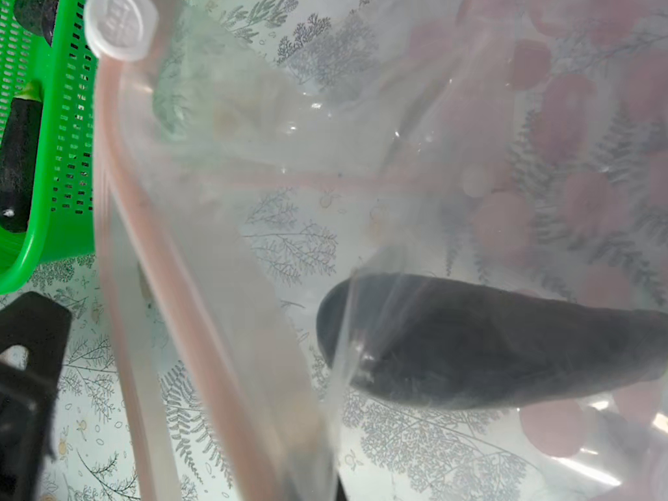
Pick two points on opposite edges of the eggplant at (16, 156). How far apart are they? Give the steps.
True span ≈ 15.0 cm
Edge pixels: (8, 230), (24, 88)
Apparent span = √((24 − 8)² + (230 − 88)²) = 143 px
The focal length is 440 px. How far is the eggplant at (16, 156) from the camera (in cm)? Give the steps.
Depth = focal length × true span / apparent span = 440 × 15.0 / 143 = 46.2 cm
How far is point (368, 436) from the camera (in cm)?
26.5
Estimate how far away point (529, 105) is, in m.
0.235
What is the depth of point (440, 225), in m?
0.253
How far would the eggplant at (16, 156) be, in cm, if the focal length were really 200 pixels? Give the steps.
Depth = focal length × true span / apparent span = 200 × 15.0 / 143 = 21.0 cm
